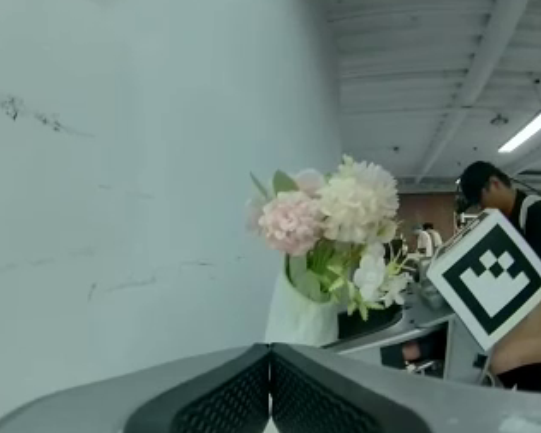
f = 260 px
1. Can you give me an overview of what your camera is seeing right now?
A white vase of pale artificial-looking flowers stands beside a plain, scuffed wall, with dark gripper fingers at the bottom of the view. To the right is a white box with a black-and-white square marker on it, and behind it a person in a dark cap looks downward. The background is an indoor room with a white ceiling and a bright strip light.
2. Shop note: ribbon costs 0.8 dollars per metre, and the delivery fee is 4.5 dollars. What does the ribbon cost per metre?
0.8 dollars per metre
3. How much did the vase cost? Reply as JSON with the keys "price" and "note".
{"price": null, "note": "The photo doesn't show what the vase cost, so I can't tell."}
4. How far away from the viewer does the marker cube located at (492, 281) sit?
That's 12.6 centimetres.
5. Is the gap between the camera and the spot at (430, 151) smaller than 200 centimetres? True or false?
False
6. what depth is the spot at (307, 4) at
The spot at (307, 4) sits about 106.2 centimetres away.
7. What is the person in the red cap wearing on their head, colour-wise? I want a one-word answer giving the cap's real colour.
Black
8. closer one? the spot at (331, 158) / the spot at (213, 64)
Going with the spot at (213, 64).
